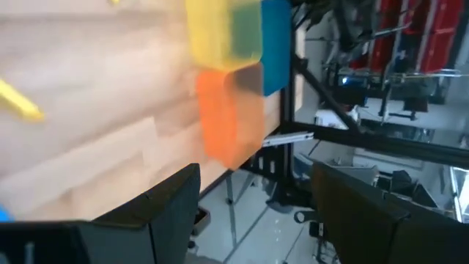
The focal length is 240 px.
sideways offset the yellow marker @ (x=23, y=105) vs gripper
Reply in plain English.
In the left-right direction, the yellow marker @ (x=23, y=105) is displaced from the claw by 215 mm left.

After going 70 mm forward, am I still short of the yellow marker @ (x=23, y=105)? Yes or no?
Yes

Need the vertical delta between the gripper's pointing axis and the yellow marker @ (x=23, y=105) in gripper coordinates. Reply in plain English.
Aligning the fingers with the yellow marker @ (x=23, y=105), as seen in the wrist camera, takes a vertical move of 4 mm up.

